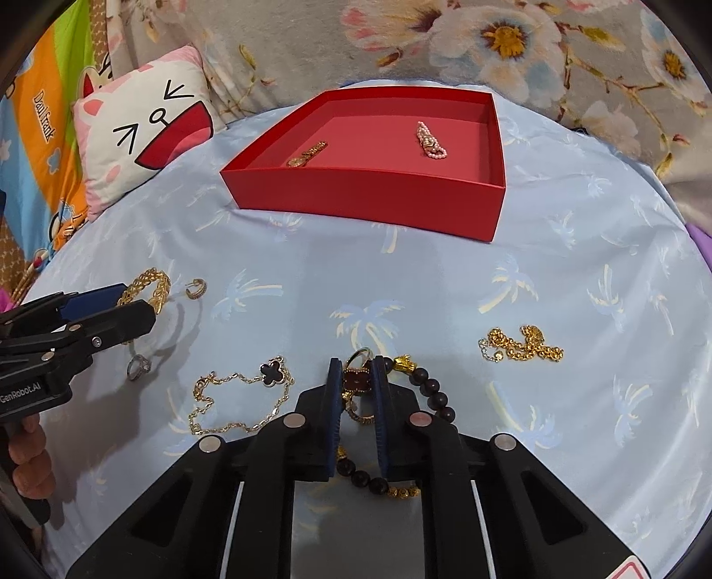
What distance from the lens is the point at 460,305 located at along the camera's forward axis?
0.508 feet

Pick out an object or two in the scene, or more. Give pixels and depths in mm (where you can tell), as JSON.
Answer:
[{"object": "black bead bracelet", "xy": [441, 410]}, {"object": "gold chain", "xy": [525, 348]}, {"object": "cat pillow", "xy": [143, 125]}, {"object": "black clover", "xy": [272, 373], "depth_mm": 136}]

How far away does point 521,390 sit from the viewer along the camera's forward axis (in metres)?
0.118

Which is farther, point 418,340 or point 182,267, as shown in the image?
point 182,267

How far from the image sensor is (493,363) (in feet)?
0.425

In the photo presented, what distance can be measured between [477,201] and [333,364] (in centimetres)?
13.4

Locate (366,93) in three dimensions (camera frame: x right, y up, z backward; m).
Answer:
(0.013, 0.294, -0.314)

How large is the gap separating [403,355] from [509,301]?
0.250 feet

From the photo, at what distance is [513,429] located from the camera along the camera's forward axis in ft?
0.347

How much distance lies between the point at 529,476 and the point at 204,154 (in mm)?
550

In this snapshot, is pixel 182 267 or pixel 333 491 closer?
pixel 333 491

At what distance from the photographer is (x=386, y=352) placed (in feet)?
0.464

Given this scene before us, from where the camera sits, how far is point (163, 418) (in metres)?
0.121

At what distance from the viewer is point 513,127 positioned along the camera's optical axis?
275mm

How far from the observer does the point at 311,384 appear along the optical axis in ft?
0.437

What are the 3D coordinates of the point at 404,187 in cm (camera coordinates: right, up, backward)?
(3.1, 7.5, -17.2)

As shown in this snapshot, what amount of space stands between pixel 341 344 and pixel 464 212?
119 mm

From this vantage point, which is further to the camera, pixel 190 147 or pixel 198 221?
pixel 190 147
